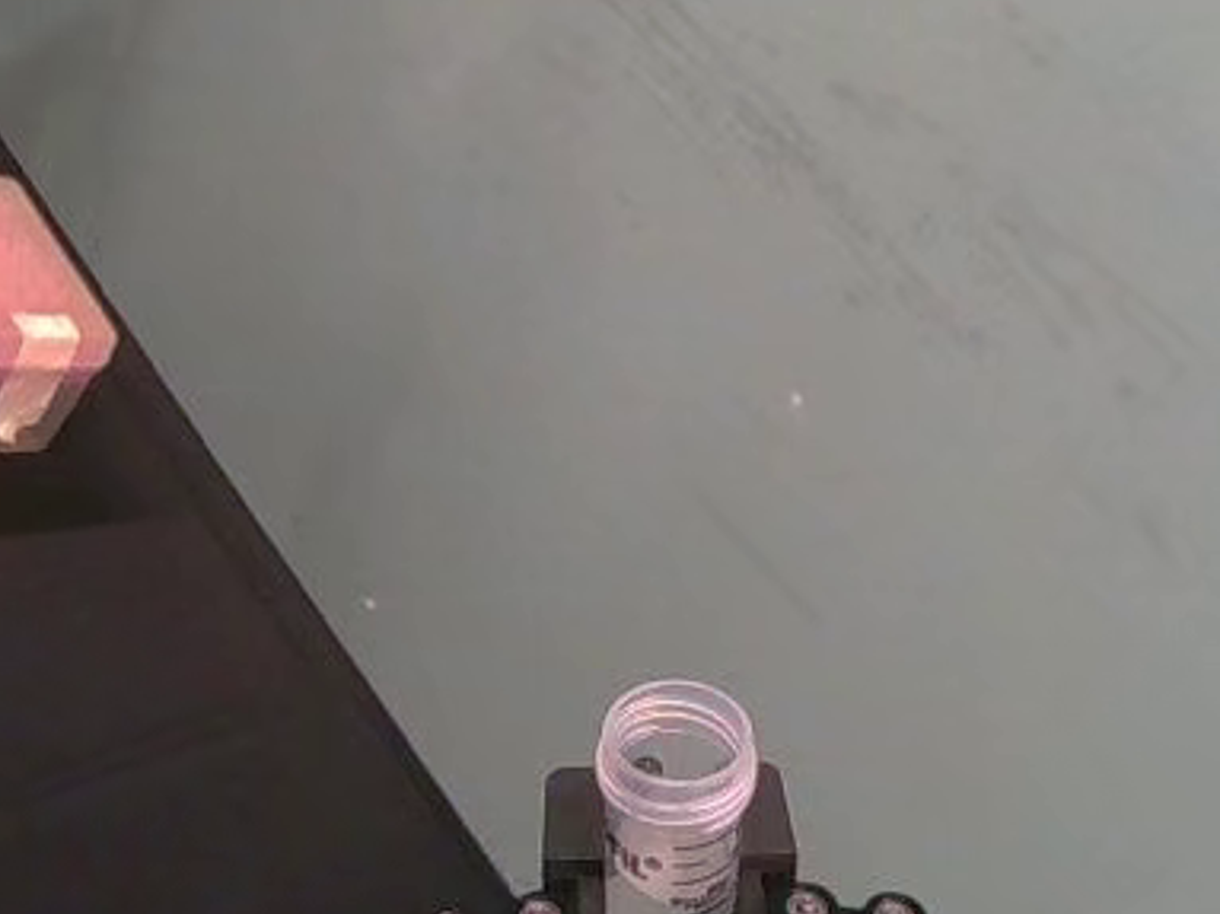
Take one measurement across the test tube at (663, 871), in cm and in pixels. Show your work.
Actual size ≈ 1.5 cm
Endpoints: (606, 871), (737, 871)
Size in the image = 737 − 606 = 131 px
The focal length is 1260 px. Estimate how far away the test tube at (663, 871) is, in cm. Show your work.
Depth = focal length × actual size / size in the image = 1260 × 1.5 / 131 = 14.4 cm
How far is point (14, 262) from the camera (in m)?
0.394
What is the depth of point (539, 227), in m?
0.812
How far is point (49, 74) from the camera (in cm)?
108.5
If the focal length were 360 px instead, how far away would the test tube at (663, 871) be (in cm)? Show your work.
Depth = focal length × actual size / size in the image = 360 × 1.5 / 131 = 4.1 cm
